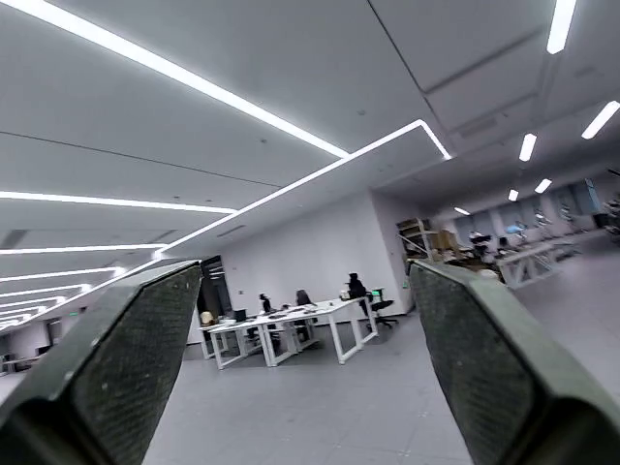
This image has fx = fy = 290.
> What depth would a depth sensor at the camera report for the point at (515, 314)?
60 mm
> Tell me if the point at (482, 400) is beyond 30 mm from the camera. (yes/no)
yes
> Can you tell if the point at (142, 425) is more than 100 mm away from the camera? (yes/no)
no
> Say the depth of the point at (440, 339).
77 mm
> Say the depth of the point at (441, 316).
76 mm
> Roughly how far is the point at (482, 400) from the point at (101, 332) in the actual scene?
78 mm
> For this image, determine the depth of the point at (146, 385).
68 mm
